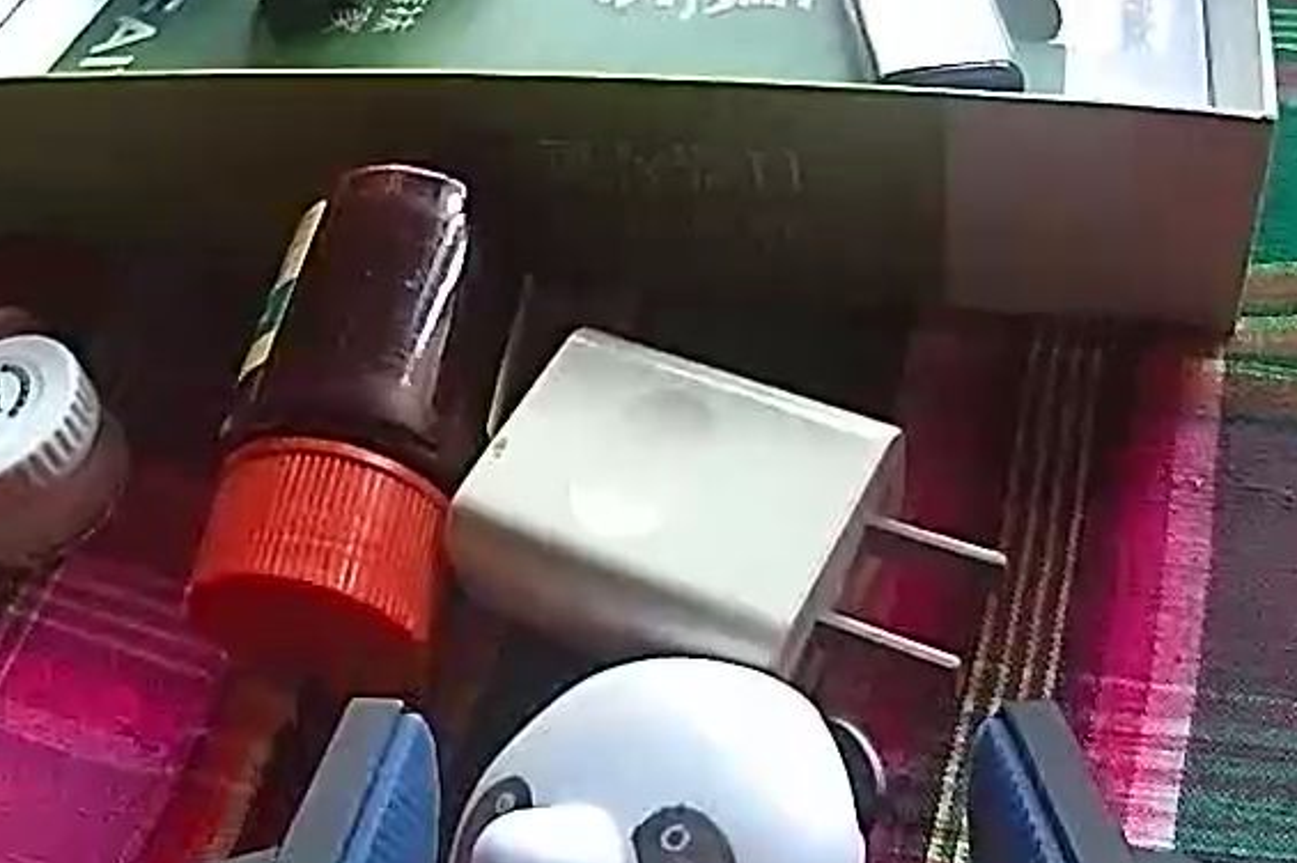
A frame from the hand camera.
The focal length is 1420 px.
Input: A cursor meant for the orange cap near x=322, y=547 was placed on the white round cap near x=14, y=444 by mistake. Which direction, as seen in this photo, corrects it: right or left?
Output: right
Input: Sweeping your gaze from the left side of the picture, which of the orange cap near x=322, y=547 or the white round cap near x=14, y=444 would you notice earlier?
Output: the white round cap
